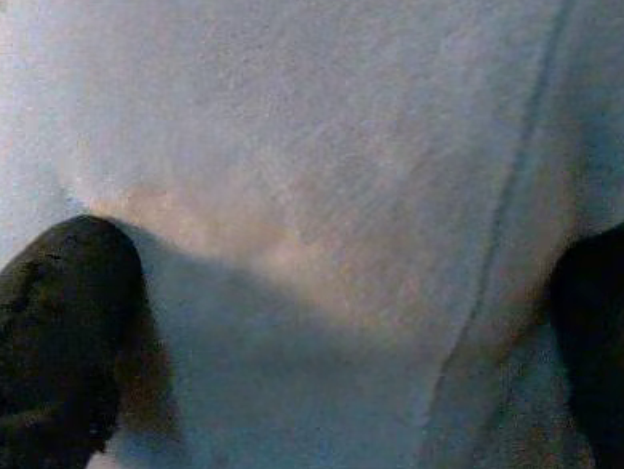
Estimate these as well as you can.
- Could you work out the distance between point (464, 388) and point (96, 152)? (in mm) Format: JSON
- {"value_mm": 57}
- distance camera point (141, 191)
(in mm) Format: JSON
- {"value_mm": 85}
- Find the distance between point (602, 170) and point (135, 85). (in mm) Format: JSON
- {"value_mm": 56}
